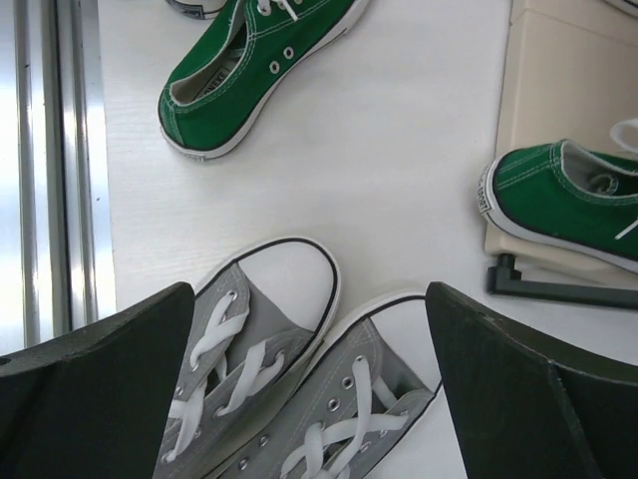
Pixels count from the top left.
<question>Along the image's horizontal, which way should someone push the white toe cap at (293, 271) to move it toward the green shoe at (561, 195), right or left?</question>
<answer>right</answer>
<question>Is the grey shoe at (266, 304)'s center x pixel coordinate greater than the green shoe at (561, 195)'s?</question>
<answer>no</answer>
